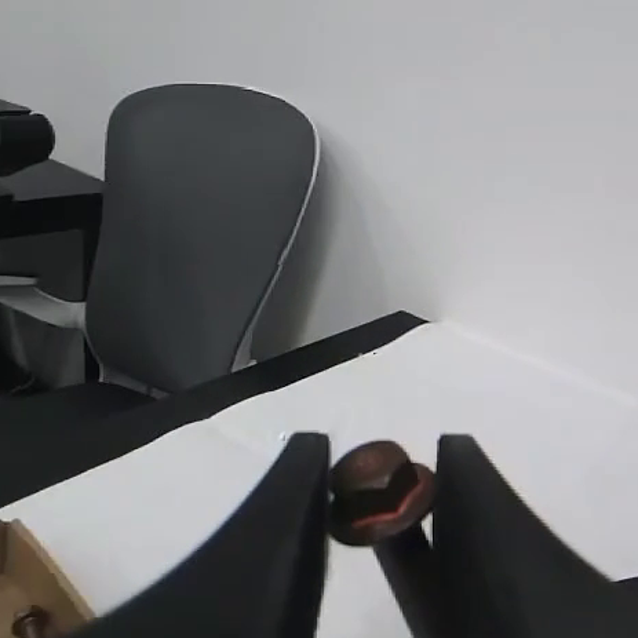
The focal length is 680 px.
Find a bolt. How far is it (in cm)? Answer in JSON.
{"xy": [29, 626], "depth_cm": 40.8}
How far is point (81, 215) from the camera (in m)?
1.344
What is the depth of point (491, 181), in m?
0.849
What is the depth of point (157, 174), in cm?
110.3
